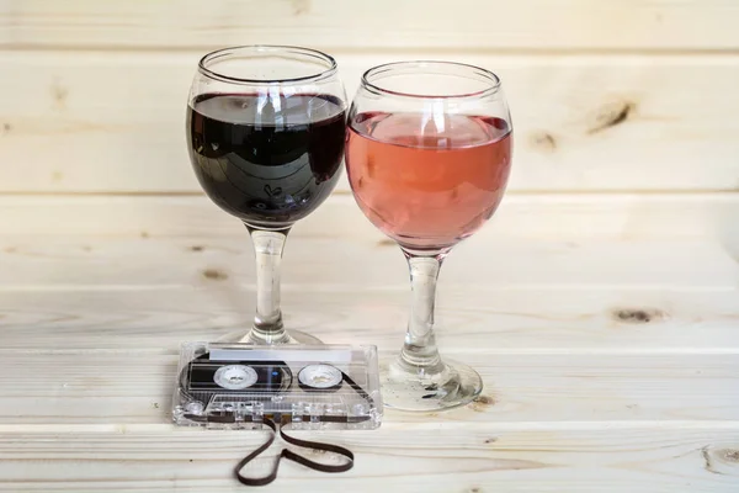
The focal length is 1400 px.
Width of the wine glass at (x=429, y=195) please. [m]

0.071 meters

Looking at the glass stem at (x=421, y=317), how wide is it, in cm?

1.2 centimeters

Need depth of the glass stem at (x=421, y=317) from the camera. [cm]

72.9 centimeters

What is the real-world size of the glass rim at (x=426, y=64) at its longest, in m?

0.068 meters

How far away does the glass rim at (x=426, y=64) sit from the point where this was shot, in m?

0.727 meters

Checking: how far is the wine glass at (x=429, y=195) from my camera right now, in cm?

67.0 centimeters

